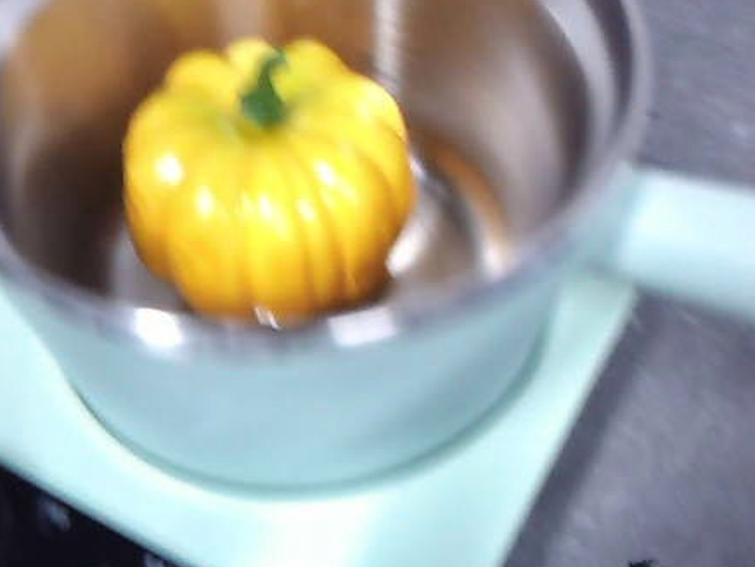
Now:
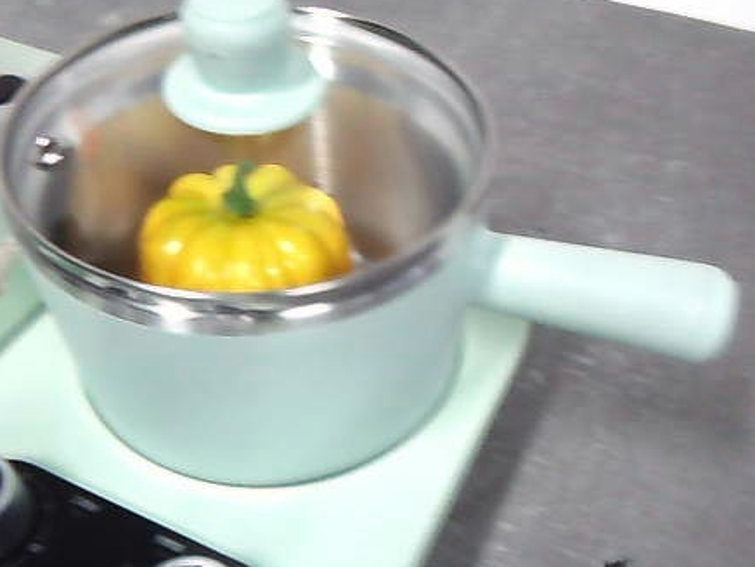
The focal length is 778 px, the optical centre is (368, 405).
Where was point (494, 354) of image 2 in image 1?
[595, 313]
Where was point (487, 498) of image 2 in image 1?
[563, 483]
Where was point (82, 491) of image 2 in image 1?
[50, 498]
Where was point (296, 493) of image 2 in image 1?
[329, 510]
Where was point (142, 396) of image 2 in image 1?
[119, 400]
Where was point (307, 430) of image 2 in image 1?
[346, 450]
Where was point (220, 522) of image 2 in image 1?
[230, 549]
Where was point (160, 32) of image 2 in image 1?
out of view
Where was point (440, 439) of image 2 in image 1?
[519, 438]
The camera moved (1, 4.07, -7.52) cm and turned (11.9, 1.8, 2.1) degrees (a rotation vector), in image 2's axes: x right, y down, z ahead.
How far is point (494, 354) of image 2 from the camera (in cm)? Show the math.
Same point in image 1: (595, 313)
Lens distortion: small
Without the rotation = (595, 313) rotated by (-11.9, -1.8, -2.1) degrees = (567, 468)
Shift in y = 468 - 354 = 114 px
Pixels from centre = 468 - 405 = 63 px
Depth = (focal length × move down - pixels from centre × move ahead) / shift = (778 × 4.07 - 63 × (-7.52)) / 114 = (3166.46 - (-473.76)) / 114 = 3640.22 / 114 = 31.9 cm
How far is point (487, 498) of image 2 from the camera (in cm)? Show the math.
Same point in image 1: (563, 483)
Lens distortion: small
Without the rotation = (563, 483) rotated by (-11.9, -1.8, -2.1) degrees = (551, 644)
Shift in y = 644 - 498 = 146 px
Pixels from centre = 644 - 405 = 239 px
Depth = (focal length × move down - pixels from centre × move ahead) / shift = (778 × 4.07 - 239 × (-7.52)) / 146 = (3166.46 - (-1797.28)) / 146 = 4963.74 / 146 = 34.0 cm
